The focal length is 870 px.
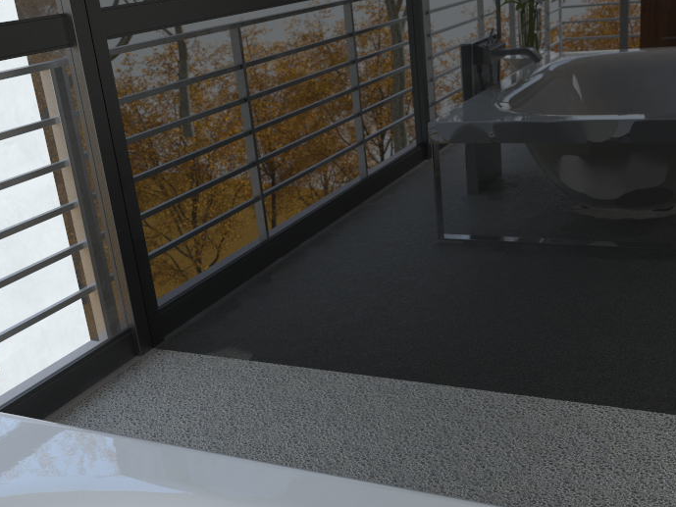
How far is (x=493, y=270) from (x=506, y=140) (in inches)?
13.4

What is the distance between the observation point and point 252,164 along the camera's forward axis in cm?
247

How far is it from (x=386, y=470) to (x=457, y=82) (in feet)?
3.11

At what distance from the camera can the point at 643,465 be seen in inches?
77.5

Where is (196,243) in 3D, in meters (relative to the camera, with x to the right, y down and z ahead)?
(-0.43, -0.03, 2.65)

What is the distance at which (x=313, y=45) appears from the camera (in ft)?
7.42

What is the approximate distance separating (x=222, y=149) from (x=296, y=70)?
13.6 inches

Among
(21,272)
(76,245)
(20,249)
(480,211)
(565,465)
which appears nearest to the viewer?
(565,465)

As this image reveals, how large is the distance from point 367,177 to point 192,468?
125 cm

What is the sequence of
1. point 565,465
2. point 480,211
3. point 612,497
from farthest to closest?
point 480,211 > point 565,465 > point 612,497

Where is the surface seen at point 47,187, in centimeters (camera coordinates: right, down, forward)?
(-144, -32, 433)

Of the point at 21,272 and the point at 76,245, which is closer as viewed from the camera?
the point at 21,272

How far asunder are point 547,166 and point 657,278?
0.37m

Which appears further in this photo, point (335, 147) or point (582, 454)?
point (335, 147)

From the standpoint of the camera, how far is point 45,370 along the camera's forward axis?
5.88 metres

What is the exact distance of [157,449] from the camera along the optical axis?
127 centimetres

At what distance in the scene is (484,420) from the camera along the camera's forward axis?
2.23 meters

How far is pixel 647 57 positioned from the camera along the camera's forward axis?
1919 mm

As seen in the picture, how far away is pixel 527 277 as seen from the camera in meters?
2.21

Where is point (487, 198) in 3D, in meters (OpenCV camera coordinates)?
(0.37, -0.14, 2.19)

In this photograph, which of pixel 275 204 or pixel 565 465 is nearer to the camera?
pixel 565 465

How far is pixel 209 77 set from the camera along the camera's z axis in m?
2.44

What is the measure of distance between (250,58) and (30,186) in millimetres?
2375
